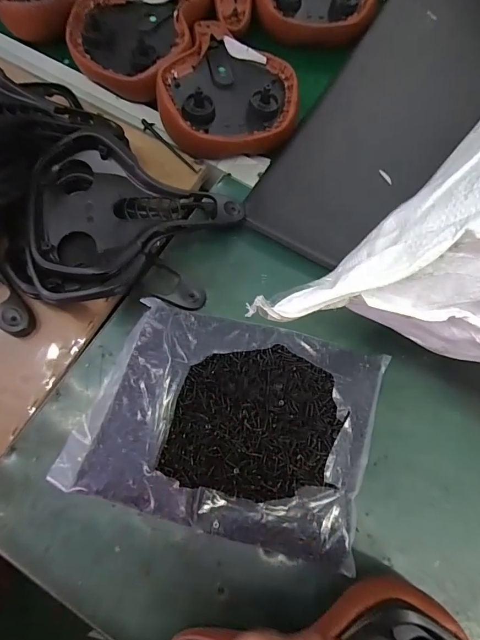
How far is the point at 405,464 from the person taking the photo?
407mm

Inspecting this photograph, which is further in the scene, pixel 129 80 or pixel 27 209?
pixel 129 80

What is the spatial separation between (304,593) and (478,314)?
11.85 inches

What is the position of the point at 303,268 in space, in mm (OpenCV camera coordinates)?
(80, -65, 481)

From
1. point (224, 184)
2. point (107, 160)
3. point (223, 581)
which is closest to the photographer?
point (223, 581)

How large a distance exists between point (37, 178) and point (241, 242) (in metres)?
0.253

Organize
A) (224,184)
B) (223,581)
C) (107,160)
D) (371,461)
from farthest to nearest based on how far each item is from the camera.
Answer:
(224,184) → (107,160) → (371,461) → (223,581)

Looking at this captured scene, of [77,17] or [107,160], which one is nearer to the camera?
[107,160]

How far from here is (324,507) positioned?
36.4 cm

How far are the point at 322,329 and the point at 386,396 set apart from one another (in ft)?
0.336

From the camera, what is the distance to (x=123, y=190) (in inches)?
17.87

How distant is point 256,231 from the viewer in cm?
49.5

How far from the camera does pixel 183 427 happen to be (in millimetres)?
386

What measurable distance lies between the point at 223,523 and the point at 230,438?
0.079 m

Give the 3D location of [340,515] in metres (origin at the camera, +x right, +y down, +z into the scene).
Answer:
(0.098, 0.189, 0.367)

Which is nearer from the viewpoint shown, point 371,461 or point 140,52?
point 371,461

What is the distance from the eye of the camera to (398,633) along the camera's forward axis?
30.0 cm

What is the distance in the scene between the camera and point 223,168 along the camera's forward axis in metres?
0.535

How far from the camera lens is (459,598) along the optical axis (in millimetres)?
363

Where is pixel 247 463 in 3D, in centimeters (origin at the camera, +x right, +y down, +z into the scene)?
(0.8, 14.7, 38.7)

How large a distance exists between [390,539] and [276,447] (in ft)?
0.475

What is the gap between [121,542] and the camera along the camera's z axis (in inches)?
14.76

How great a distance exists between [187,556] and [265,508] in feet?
0.295
